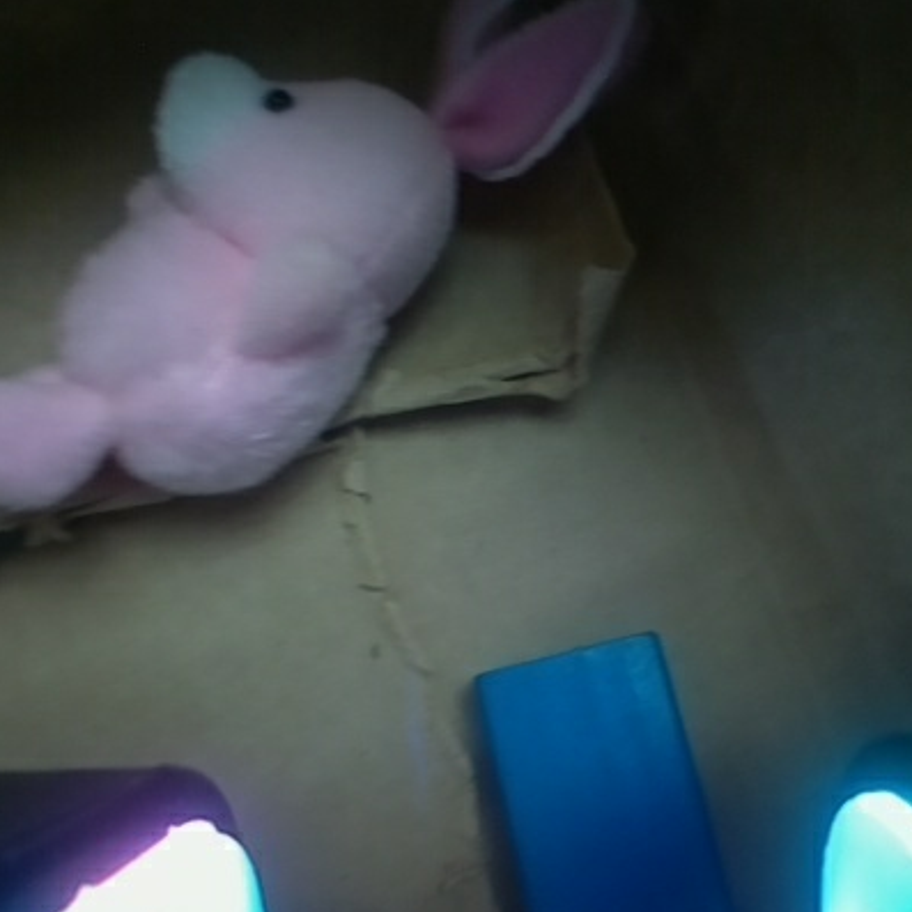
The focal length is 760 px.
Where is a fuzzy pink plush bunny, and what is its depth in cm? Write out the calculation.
Location: (242, 286)
Endpoints: (156, 123), (389, 313)
Size in pixels = √((389 − 156)² + (313 − 123)²) = 301 px
Actual size ≈ 4.0 cm
Depth = focal length × actual size / size in pixels = 760 × 4.0 / 301 = 10.1 cm
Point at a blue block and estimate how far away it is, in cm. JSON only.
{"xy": [614, 851], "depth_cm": 11.6}
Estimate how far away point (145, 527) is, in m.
0.13
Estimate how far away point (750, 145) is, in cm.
11.5
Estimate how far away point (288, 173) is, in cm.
9.7
